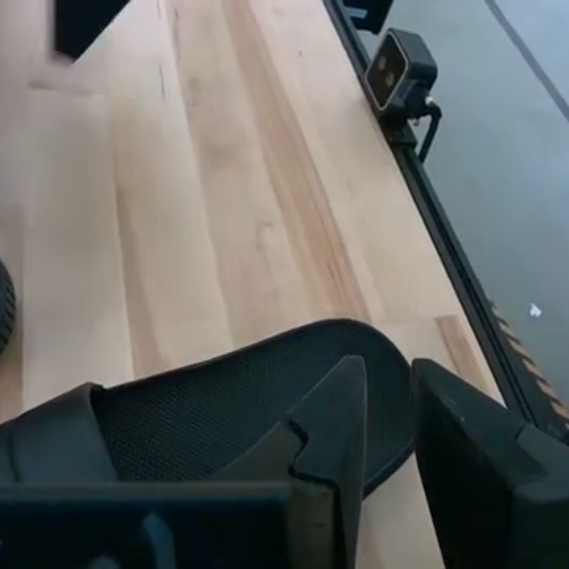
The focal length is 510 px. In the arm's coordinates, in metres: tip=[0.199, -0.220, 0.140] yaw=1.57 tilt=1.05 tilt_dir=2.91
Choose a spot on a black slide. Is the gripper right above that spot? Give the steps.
Black slide: pixel (196, 419)
Where the gripper would land: (244, 522)
Error right in the picture: about -0.029 m
Error up in the picture: about 0.030 m
Picture right, in the arm's axes = (cos(yaw), sin(yaw)) = (cos(1.57), sin(1.57)) = (0.001, 1.000)
Picture up, in the arm's axes = (-sin(yaw), cos(yaw)) = (-1.000, 0.001)
Move = error right * picture right + error up * picture up = -0.029 * (0.001, 1.000) + 0.030 * (-1.000, 0.001) = (-0.030, -0.029) m
Target = tip + move = (0.199, -0.220) + (-0.030, -0.029) = (0.169, -0.249) m
Length of the move = sqrt((-0.030)^2 + (-0.029)^2) = 0.042 m
Lined up (within 0.02 m)? 0.042 >= 0.02, so no
